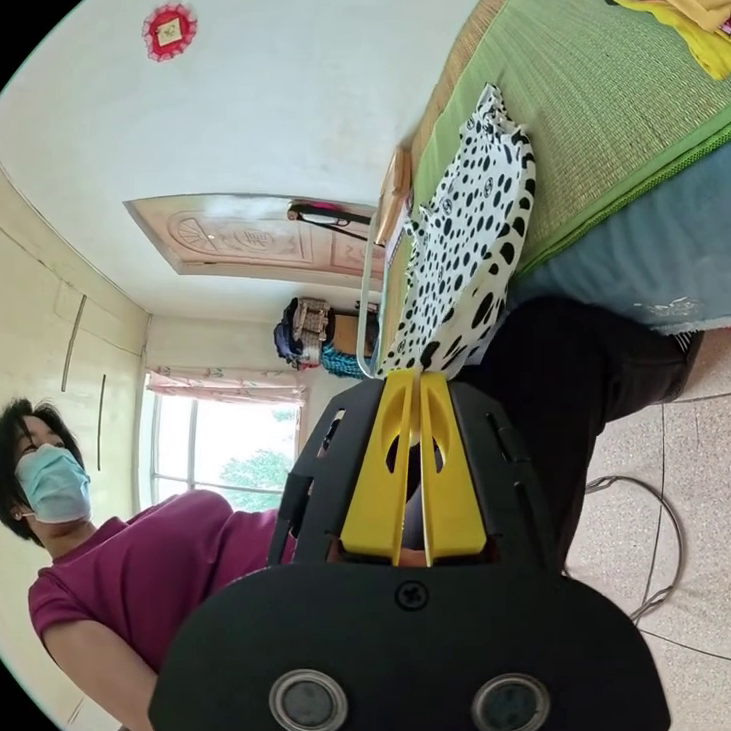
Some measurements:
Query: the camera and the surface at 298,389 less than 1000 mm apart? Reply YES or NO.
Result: NO
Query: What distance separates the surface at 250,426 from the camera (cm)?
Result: 326.5 cm
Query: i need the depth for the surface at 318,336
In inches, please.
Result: 100.9 in
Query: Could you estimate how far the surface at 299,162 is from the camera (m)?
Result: 1.175 m
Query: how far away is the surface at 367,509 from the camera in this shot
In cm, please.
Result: 6.6 cm
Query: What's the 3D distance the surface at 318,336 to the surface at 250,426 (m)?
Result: 1.556 m
